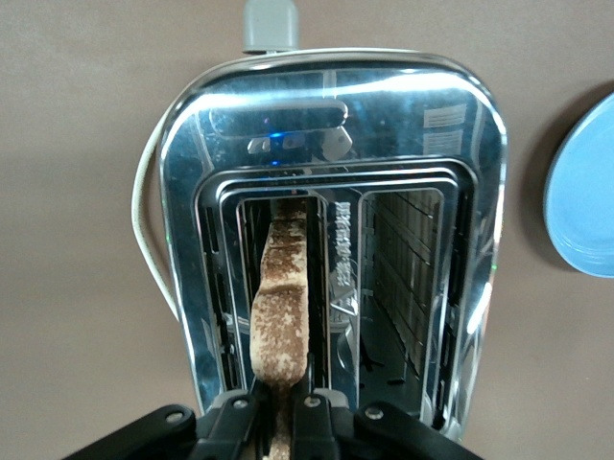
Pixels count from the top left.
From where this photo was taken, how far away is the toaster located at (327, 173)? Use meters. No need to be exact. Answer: Close to 0.15 m.
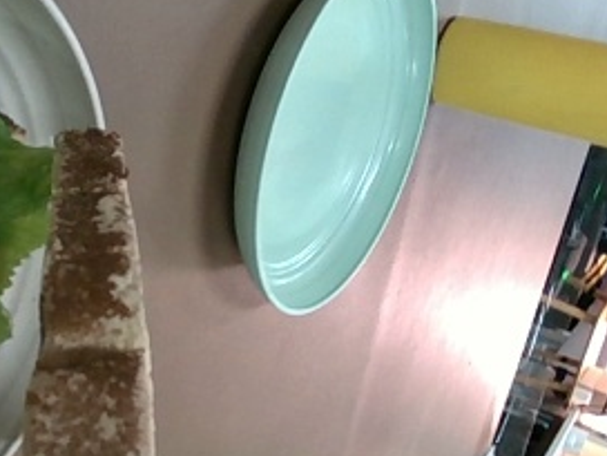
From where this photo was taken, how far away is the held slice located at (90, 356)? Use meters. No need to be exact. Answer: Close to 0.13 m.
